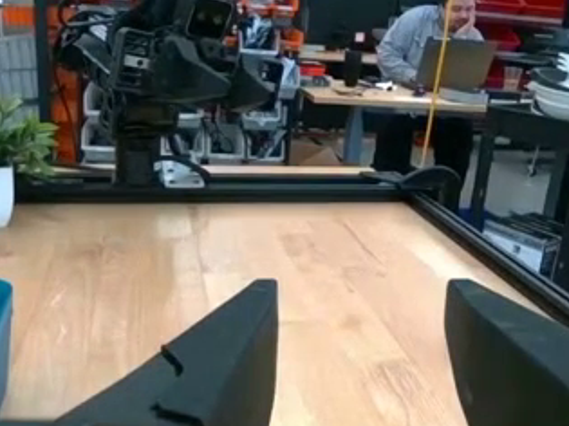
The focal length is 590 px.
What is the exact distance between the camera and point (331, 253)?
622 millimetres

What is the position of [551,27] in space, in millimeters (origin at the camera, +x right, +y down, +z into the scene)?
(2120, -1466, 4539)

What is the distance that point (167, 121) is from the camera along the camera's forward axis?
2.351 feet

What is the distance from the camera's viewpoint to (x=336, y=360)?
432 mm

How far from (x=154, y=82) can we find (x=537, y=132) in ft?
5.295

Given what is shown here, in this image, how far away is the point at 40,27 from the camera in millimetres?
2352

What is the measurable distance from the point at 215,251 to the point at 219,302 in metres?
0.108

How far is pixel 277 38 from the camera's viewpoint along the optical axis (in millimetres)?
2233

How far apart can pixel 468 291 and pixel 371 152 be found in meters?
2.861

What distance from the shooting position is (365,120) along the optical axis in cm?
287.4

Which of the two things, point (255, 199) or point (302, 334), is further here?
point (255, 199)

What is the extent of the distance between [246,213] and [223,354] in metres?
0.649

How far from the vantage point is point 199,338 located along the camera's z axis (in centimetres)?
8.0

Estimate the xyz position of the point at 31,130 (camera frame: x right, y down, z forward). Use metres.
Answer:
(-0.257, -0.084, 0.604)

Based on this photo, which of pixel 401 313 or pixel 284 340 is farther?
pixel 401 313

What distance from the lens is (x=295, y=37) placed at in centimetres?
229.3

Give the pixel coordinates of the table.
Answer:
(392, 98)

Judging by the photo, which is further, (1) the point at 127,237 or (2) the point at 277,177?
(2) the point at 277,177
